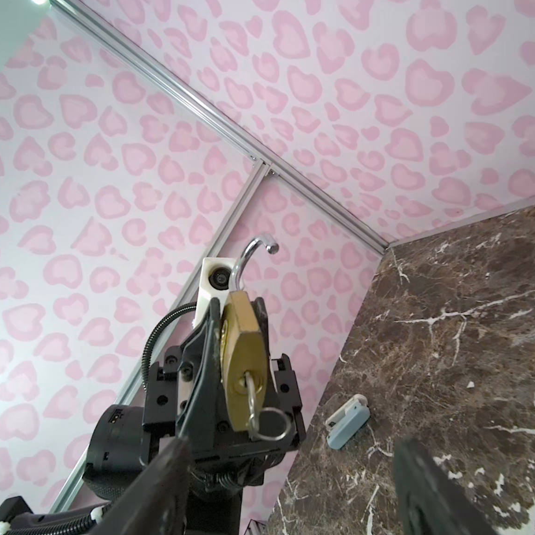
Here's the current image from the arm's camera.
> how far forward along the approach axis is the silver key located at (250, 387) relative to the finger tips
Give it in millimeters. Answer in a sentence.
Depth-wise, along the approach, the silver key located at (250, 387) lies in front of the fingers by 40 millimeters.
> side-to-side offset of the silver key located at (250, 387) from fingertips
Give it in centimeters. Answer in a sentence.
In the left-right direction, the silver key located at (250, 387) is displaced from the claw by 1.6 centimeters left.
